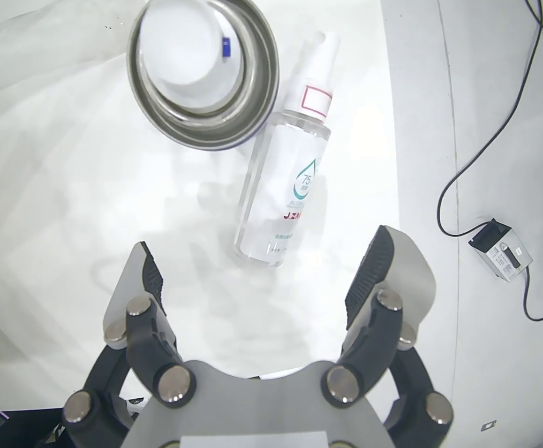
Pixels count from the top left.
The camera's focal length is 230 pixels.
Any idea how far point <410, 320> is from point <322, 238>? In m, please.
Straight-line distance, point <410, 320> to point <322, 238>: 0.113 m.
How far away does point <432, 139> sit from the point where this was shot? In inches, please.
The depth of point <432, 139> is 28.3 in.
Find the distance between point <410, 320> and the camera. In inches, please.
The estimated depth of point <410, 320> from the camera is 3.1 in.
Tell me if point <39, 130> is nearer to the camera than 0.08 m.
no
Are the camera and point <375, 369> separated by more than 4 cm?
yes
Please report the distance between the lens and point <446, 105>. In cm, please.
The camera is separated from point <446, 105> by 68.5 cm.
